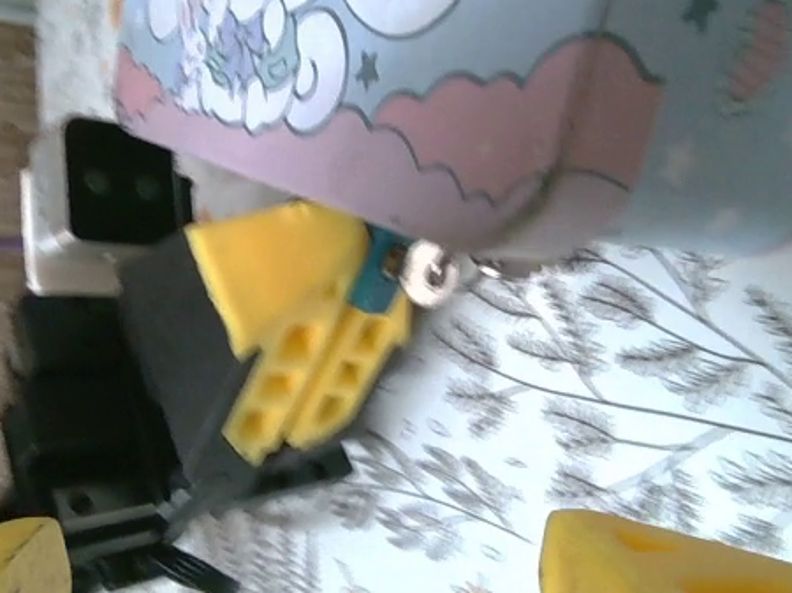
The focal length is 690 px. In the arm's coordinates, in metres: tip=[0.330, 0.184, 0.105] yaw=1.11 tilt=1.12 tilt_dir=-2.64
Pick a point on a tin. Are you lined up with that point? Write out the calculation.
Tin: at (430, 21)
Going straight down, the gripper lands at: (690, 474)
Gap right in the image ≈ 0.015 m (measured parallel to the ground, though from here the point appears left of the landing spot)
Gap up in the image ≈ 0.071 m
Image right, in the arm's axes = (cos(yaw), sin(yaw)) = (cos(1.11), sin(1.11)) = (0.445, 0.896)
Image up, in the arm's axes = (-sin(yaw), cos(yaw)) = (-0.896, 0.445)
Move = gap right × image right + gap up × image up = 0.015 × (0.445, 0.896) + 0.071 × (-0.896, 0.445) = (-0.057, 0.045) m
Target = tip + move = (0.330, 0.184) + (-0.057, 0.045) = (0.273, 0.229) m
Distance to move = √((-0.057)² + 0.045²) = 0.073 m
Lined up (within 0.02 m)? 0.073 ≥ 0.02, so no
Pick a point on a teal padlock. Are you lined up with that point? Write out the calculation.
Teal padlock: at (382, 275)
Going straight down, the gripper lands at: (690, 474)
Gap right in the image ≈ -0.039 m
Gap up in the image ≈ 0.043 m
Image right, in the arm's axes = (cos(yaw), sin(yaw)) = (cos(1.11), sin(1.11)) = (0.445, 0.896)
Image up, in the arm's axes = (-sin(yaw), cos(yaw)) = (-0.896, 0.445)
Move = gap right × image right + gap up × image up = -0.039 × (0.445, 0.896) + 0.043 × (-0.896, 0.445) = (-0.056, -0.016) m
Target = tip + move = (0.330, 0.184) + (-0.056, -0.016) = (0.274, 0.168) m
Distance to move = √((-0.056)² + (-0.016)²) = 0.058 m
Lined up (within 0.02 m)? 0.058 ≥ 0.02, so no
